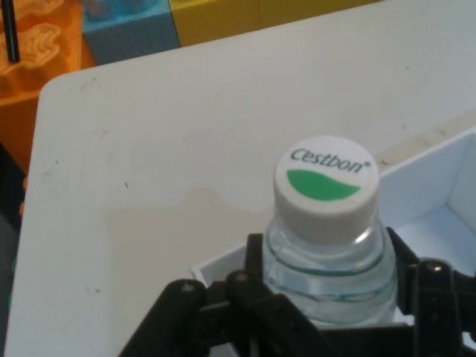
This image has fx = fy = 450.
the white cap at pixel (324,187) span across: 0.03 m.
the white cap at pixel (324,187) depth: 0.14 m.
